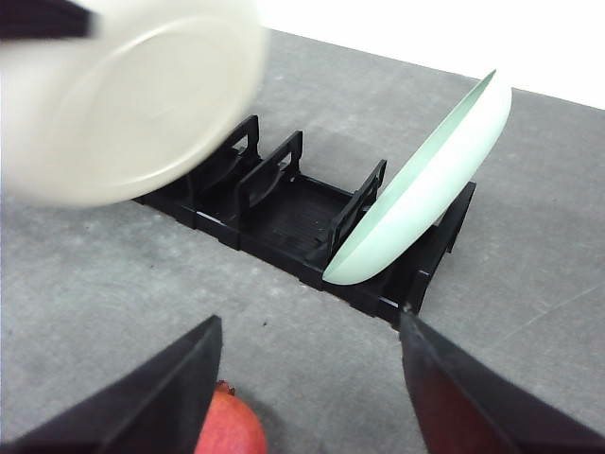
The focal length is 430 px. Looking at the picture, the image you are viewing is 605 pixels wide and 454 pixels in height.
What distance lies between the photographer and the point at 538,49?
602mm

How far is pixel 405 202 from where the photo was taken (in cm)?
23.9

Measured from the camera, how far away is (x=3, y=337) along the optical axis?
1.113ft

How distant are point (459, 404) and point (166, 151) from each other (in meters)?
0.249

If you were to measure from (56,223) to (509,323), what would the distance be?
0.432m

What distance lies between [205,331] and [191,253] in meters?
0.307

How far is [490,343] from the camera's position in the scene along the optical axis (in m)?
0.344

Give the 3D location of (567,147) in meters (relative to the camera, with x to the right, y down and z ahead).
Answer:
(0.321, -0.098, 0.536)

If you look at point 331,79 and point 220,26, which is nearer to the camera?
point 220,26

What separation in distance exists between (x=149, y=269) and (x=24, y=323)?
0.104 m

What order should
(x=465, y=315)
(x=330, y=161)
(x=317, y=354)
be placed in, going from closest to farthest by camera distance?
1. (x=317, y=354)
2. (x=465, y=315)
3. (x=330, y=161)

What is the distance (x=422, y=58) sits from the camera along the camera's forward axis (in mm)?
693

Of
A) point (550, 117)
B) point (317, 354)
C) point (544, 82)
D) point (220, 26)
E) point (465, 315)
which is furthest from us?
point (544, 82)

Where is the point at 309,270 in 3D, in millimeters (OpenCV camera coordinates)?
(-1, 39, 372)

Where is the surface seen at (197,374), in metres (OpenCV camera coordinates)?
(-0.027, 0.035, 0.101)

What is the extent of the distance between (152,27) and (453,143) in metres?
0.172

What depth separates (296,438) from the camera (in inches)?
11.48

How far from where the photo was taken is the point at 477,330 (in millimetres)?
352

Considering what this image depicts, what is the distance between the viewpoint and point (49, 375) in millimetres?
319

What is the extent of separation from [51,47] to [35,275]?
0.255m

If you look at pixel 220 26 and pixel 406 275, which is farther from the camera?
pixel 406 275

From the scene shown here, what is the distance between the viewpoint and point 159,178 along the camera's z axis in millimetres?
292

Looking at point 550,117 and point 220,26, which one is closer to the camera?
point 220,26
